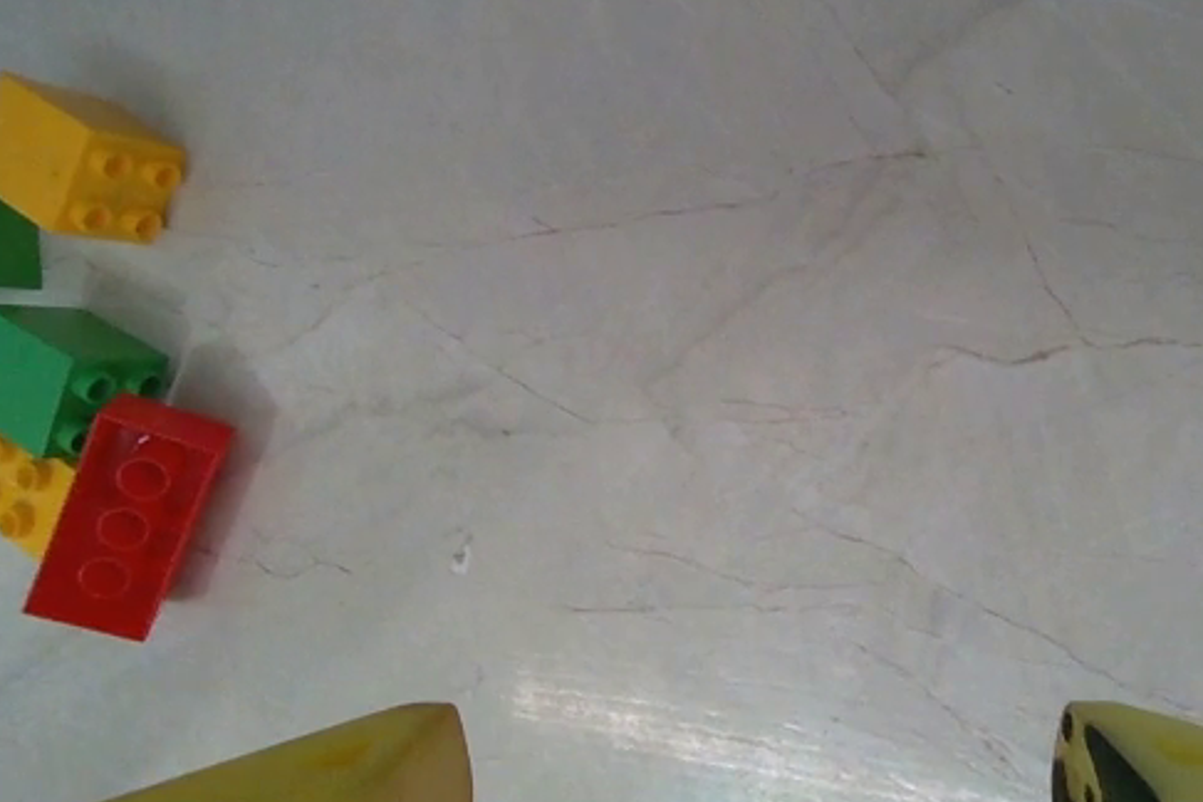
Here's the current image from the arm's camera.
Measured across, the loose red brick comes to 3.5 cm.
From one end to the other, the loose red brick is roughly 6.6 cm.
